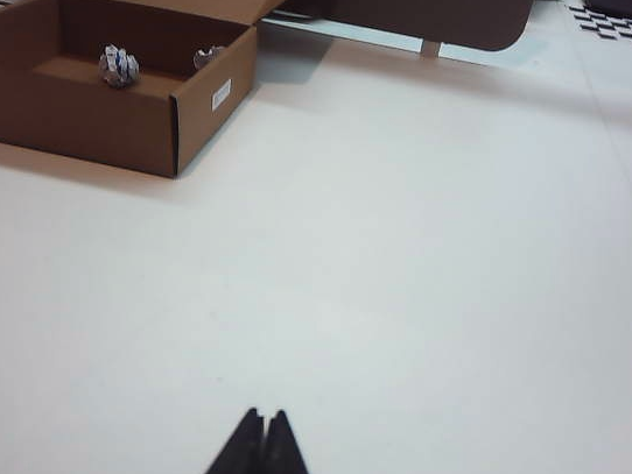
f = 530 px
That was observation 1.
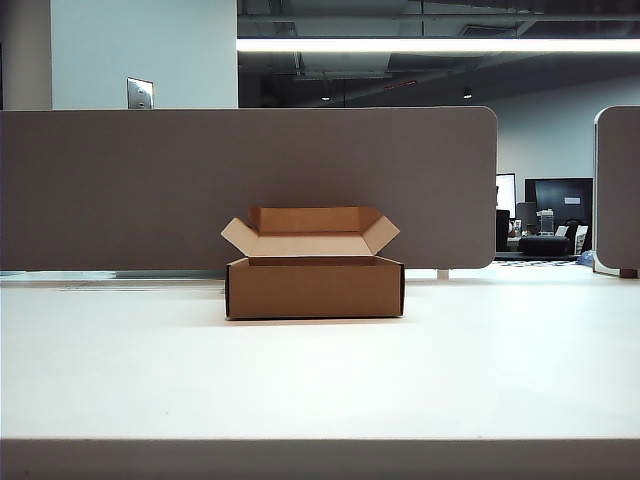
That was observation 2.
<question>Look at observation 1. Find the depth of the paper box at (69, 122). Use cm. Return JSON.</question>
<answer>{"result_cm": 36.8}</answer>
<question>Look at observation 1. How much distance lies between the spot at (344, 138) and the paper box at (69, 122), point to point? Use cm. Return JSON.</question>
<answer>{"result_cm": 22.1}</answer>
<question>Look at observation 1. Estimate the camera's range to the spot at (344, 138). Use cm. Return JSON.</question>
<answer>{"result_cm": 47.0}</answer>
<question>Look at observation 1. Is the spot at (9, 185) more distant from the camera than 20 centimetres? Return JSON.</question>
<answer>{"result": true}</answer>
